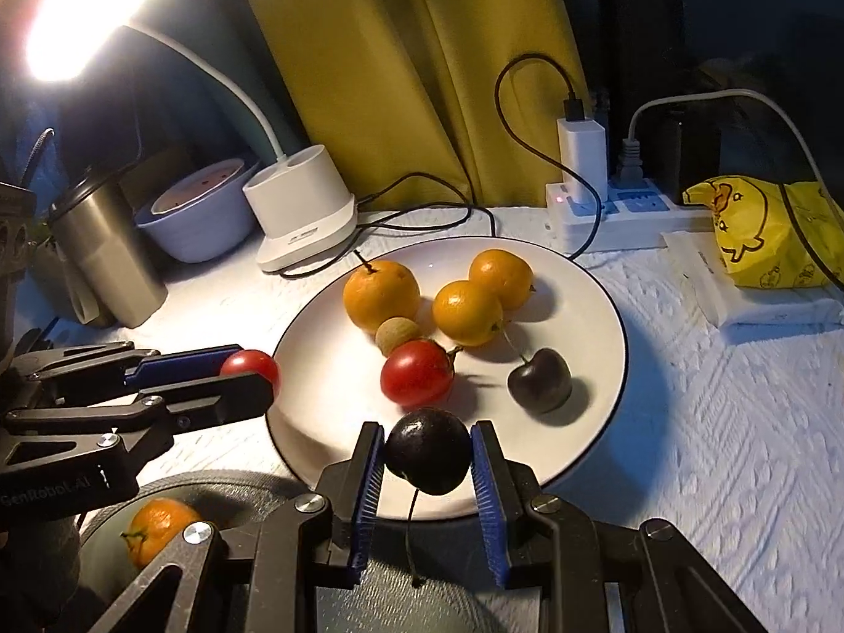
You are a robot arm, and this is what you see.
Scanning this photo from bottom to top, which of the orange seen at x=156, y=528 or the dark cherry seen at x=539, y=387 do you reach last?
the dark cherry
Split the photo with one vertical cut so the dark cherry seen at x=539, y=387 and the steel cup land in different parts: is the steel cup in the right or left part?
left
Which way, right or left in the camera view, would the dark cherry seen at x=539, y=387 need to slide to close the horizontal gap with the orange seen at x=156, y=528?
left
